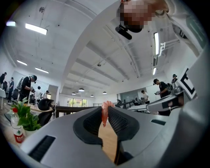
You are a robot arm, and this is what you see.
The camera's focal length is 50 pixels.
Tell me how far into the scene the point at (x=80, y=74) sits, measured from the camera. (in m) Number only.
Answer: 4.43
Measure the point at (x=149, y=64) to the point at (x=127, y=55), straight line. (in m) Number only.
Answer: 2.47
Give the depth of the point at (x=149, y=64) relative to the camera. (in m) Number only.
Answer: 3.12
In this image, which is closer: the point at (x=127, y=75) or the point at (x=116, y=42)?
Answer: point at (x=116, y=42)
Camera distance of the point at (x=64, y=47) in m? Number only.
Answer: 1.96
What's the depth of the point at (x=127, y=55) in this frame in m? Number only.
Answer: 2.39
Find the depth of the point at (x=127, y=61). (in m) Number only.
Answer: 3.20
